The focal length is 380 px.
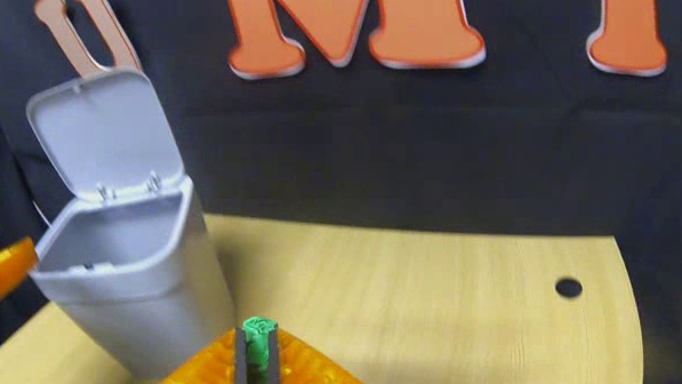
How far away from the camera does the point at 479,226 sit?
0.601 metres

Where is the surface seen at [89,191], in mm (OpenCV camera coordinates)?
(-343, 1, 420)

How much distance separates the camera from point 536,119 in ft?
1.418

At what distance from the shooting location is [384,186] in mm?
578

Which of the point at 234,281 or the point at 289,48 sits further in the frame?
the point at 234,281

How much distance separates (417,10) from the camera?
14.27 inches

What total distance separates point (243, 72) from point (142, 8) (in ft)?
0.655

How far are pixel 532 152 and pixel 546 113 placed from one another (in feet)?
0.228

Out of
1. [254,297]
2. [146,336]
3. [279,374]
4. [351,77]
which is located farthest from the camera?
[254,297]

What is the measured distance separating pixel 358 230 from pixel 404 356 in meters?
0.290

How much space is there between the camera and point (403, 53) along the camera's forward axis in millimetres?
405

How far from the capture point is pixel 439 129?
18.90 inches

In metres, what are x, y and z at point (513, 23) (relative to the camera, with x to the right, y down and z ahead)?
(0.215, -0.209, 0.350)

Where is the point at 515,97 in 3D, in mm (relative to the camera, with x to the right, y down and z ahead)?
(231, -129, 419)

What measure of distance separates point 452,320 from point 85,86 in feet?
2.041

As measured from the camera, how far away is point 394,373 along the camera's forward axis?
0.466 m

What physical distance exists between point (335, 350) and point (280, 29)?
1.681 ft

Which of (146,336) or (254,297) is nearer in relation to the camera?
(146,336)

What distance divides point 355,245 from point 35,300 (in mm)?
922

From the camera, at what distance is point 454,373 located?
0.450 m

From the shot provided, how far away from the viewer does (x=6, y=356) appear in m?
0.390

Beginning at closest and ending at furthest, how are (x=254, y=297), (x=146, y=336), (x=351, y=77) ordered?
(x=146, y=336) < (x=351, y=77) < (x=254, y=297)

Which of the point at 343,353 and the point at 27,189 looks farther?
the point at 27,189
